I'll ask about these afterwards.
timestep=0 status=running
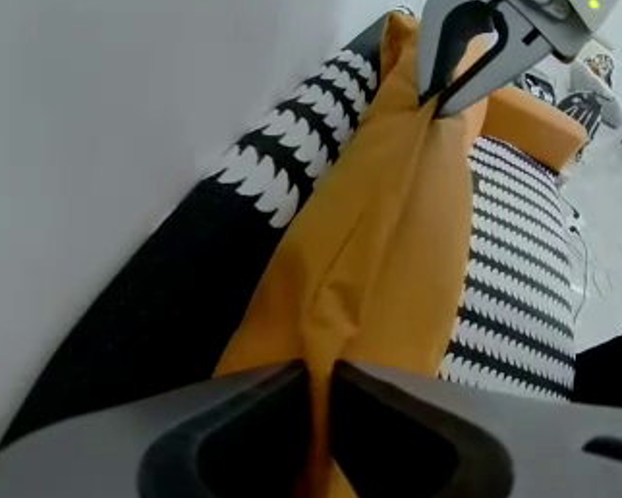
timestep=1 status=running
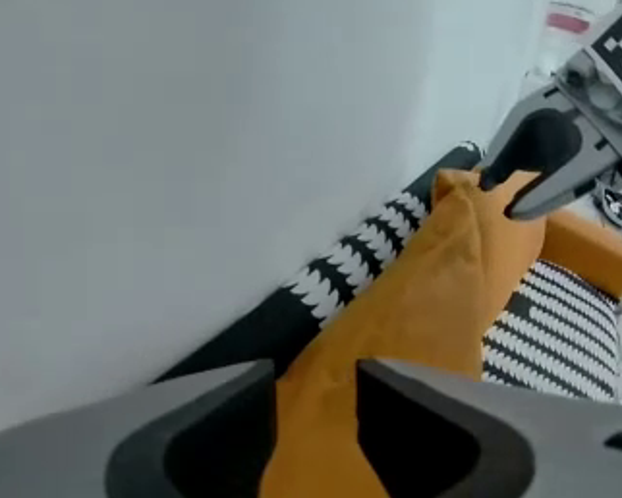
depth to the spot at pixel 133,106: 0.138 m.
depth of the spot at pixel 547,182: 0.183 m.
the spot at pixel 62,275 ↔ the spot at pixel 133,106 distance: 0.112 m.
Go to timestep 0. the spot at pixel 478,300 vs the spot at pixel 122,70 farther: The spot at pixel 478,300.
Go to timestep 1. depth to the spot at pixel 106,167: 0.144 m.
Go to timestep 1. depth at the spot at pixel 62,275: 0.151 m.
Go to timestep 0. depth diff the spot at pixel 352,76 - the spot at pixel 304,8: 0.098 m.
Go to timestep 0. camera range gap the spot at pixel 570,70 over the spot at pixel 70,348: 2.234 m.
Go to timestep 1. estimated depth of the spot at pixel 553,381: 0.495 m.
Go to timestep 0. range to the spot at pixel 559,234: 0.626 m.
